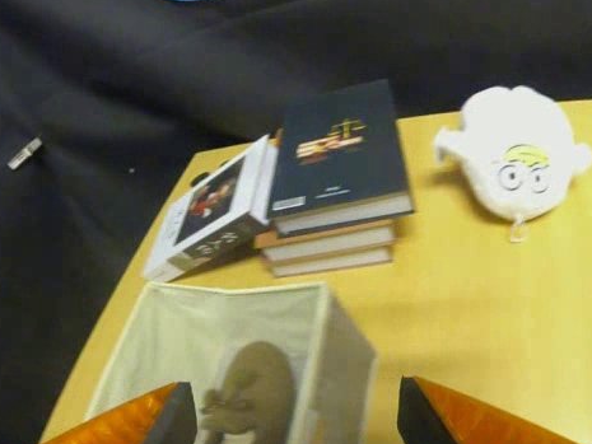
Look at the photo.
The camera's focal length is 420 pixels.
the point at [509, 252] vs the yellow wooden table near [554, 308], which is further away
The point at [509, 252]
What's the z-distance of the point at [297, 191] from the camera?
Approx. 48.4 centimeters
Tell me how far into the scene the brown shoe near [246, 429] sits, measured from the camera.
Approx. 38.2 centimeters
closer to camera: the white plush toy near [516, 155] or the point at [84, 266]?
The white plush toy near [516, 155]
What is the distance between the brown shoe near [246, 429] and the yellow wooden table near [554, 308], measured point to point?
Approx. 35.1 centimeters
